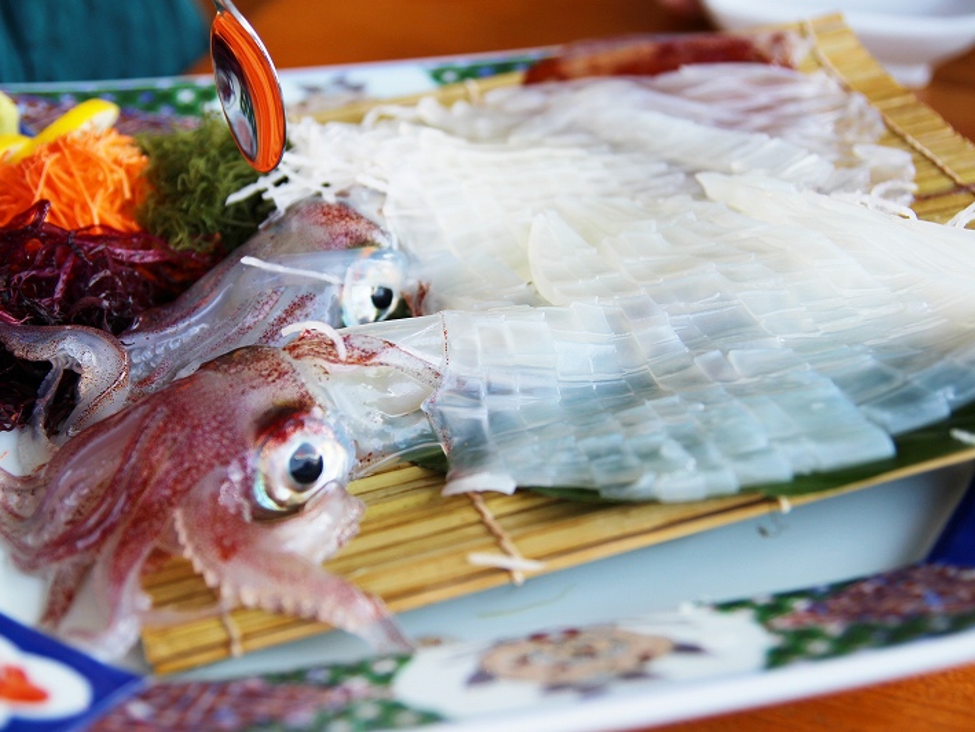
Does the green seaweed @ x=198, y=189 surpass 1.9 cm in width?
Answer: Yes
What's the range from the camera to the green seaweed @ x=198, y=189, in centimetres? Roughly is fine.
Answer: 45 cm
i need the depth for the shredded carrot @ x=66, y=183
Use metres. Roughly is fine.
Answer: 0.44 m
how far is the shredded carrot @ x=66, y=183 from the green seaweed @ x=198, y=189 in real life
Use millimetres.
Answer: 43 mm
